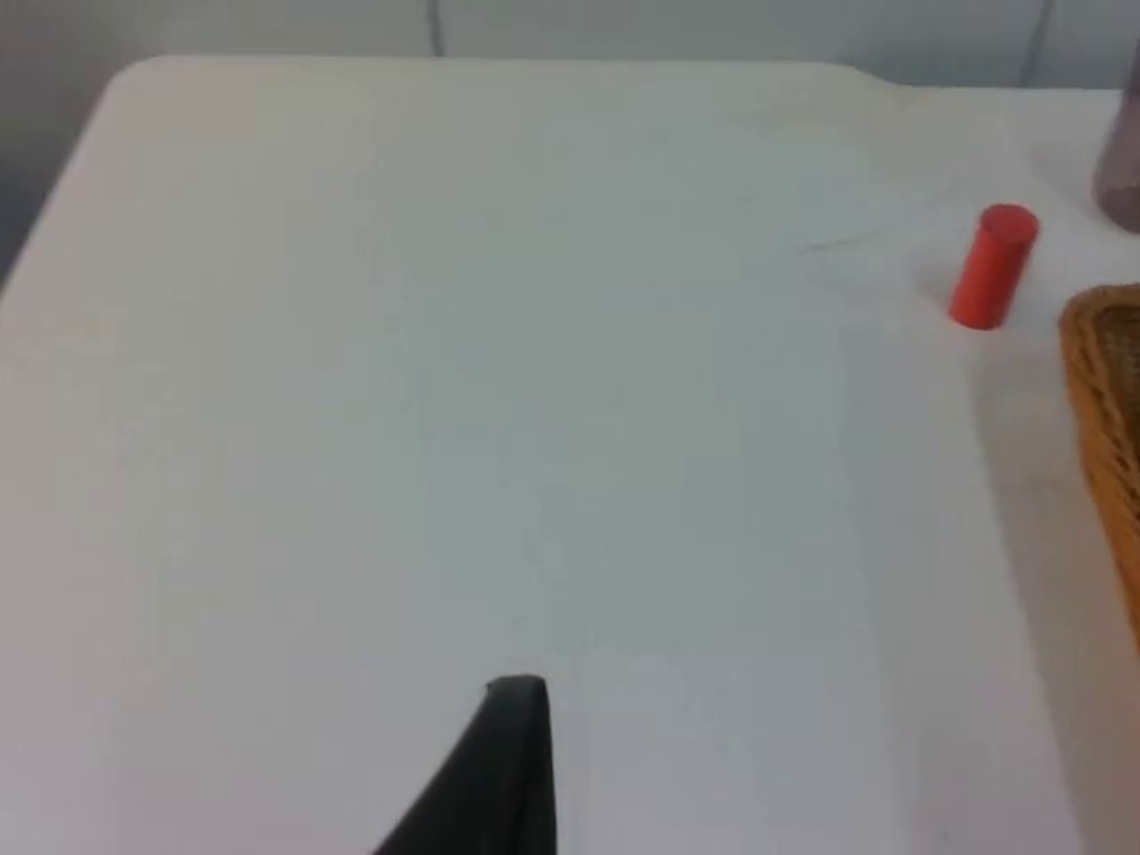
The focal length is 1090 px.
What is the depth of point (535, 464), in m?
0.524
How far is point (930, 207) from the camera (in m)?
0.663
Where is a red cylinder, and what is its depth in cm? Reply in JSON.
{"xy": [993, 266], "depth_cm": 56.0}
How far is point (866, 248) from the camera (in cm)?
63.8
